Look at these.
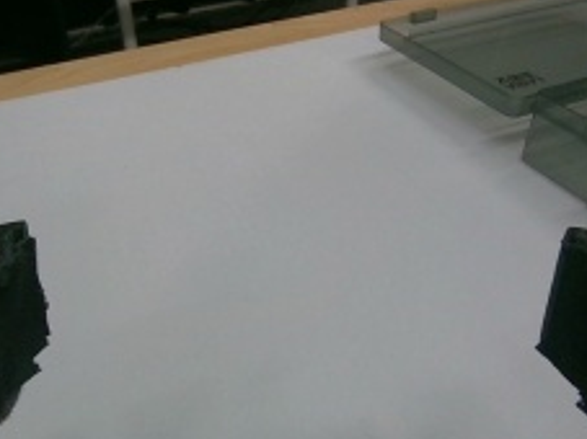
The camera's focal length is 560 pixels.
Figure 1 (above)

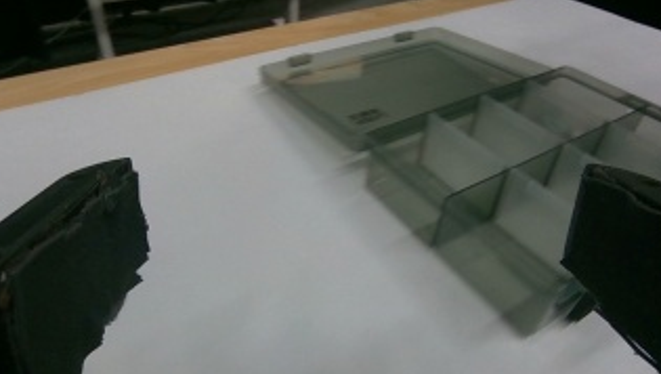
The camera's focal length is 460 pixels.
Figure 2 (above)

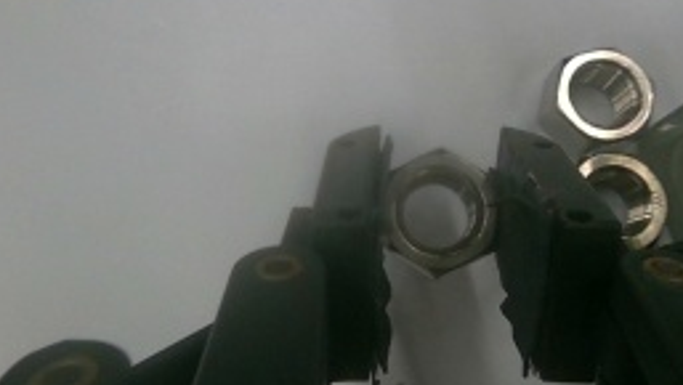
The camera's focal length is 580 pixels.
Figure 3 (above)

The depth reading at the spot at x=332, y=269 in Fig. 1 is twenty-five centimetres.
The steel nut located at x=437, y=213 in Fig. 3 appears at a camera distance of eleven centimetres.
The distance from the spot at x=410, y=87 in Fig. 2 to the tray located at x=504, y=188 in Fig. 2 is fourteen centimetres.
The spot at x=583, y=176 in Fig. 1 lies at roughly twenty-nine centimetres from the camera.
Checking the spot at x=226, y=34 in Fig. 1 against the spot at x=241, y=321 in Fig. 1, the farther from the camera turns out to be the spot at x=226, y=34 in Fig. 1.
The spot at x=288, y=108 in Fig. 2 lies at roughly thirty-six centimetres from the camera.
